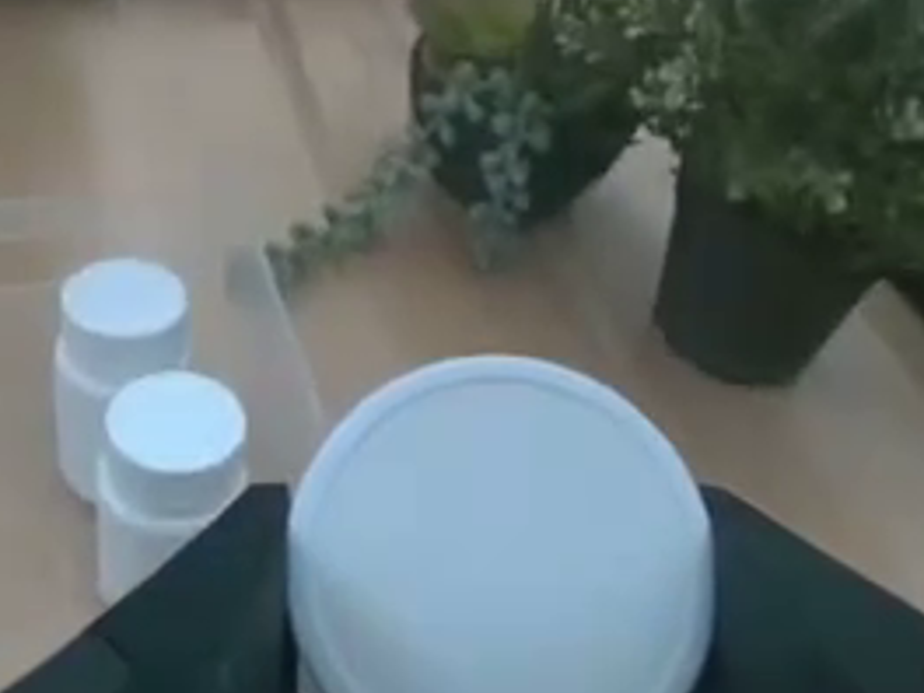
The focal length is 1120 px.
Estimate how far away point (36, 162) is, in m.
0.480
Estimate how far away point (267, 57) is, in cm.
57.1
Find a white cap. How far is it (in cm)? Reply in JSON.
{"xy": [495, 509], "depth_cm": 8.7}
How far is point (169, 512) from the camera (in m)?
0.278
